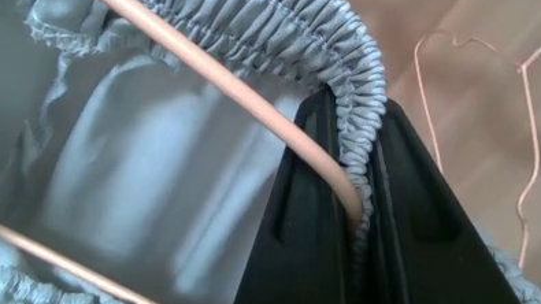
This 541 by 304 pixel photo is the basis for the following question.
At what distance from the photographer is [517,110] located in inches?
26.13

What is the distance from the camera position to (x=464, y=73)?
2.198 feet

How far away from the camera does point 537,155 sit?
664mm

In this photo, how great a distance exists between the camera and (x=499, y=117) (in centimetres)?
68.2

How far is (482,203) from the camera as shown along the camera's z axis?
2.549 ft

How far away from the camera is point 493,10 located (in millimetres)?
603

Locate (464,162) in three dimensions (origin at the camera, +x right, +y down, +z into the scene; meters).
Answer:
(0.338, 0.018, 0.749)

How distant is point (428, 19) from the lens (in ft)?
2.142

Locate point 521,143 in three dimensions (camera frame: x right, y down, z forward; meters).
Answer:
(0.407, -0.014, 0.689)

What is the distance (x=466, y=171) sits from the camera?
0.756 m

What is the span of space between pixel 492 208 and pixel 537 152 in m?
0.149

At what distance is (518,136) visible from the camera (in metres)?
0.684

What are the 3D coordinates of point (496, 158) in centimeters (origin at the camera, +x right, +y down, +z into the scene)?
(38.1, 1.1, 72.1)
